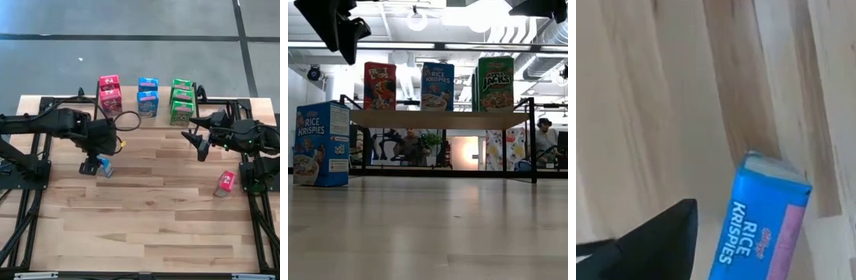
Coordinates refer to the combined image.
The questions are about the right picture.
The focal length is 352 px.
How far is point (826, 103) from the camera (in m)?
0.301
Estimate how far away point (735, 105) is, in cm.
30.4
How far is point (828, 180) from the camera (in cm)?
30.5
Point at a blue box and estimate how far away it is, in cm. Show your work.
Pixel: (756, 231)
Edge pixels: (724, 220), (796, 240)
Size in the image = sqrt((796 - 724)^2 + (240 - 220)^2) = 75 px
Actual size: about 3.9 cm
Depth = focal length * actual size / size in the image = 352 * 3.9 / 75 = 18.3 cm
